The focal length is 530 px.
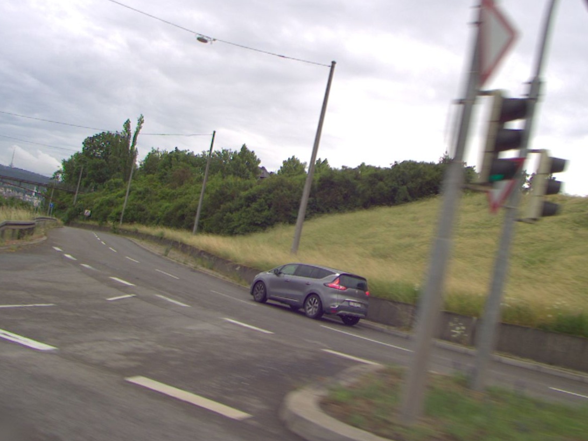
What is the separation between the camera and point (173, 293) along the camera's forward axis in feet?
49.2

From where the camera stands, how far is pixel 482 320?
602 inches

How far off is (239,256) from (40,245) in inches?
395

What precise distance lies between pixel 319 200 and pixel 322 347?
3631cm

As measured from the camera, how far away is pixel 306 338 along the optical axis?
10.6 meters

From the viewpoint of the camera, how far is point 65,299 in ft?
35.8

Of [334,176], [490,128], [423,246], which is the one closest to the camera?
[490,128]

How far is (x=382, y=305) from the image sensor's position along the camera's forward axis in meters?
18.2

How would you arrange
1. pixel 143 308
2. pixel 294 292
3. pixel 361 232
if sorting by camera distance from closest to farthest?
pixel 143 308, pixel 294 292, pixel 361 232

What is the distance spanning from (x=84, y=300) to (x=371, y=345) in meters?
6.16

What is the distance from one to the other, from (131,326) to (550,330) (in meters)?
11.1

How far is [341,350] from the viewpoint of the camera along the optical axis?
31.5 feet

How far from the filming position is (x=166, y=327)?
8.99 m

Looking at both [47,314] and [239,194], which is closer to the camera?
[47,314]

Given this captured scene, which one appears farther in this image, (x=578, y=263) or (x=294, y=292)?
(x=578, y=263)

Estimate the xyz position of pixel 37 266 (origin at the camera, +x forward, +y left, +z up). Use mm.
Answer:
(15966, 7628, -1319)

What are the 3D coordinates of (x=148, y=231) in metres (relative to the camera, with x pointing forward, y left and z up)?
(64.29, 17.37, -1.29)

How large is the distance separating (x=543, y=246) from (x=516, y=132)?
19.7m

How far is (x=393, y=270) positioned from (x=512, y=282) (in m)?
4.29

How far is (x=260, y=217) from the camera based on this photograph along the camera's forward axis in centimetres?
4590

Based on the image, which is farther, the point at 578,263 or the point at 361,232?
the point at 361,232

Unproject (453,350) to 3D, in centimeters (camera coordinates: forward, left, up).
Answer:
(1492, -456, -359)

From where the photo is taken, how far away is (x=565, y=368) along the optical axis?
1338cm
